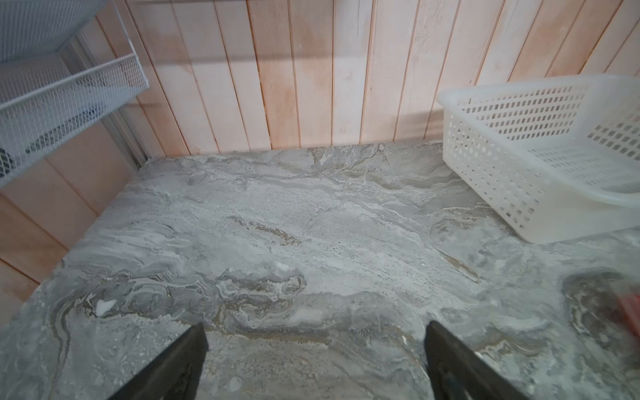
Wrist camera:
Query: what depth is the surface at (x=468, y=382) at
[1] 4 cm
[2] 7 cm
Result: [2]
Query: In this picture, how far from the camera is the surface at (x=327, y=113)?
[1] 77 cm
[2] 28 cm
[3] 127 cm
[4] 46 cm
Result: [4]
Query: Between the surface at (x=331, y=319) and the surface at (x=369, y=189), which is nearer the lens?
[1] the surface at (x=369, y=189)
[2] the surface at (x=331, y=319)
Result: [2]
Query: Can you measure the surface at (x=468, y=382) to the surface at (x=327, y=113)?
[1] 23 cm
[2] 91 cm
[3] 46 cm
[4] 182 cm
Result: [3]
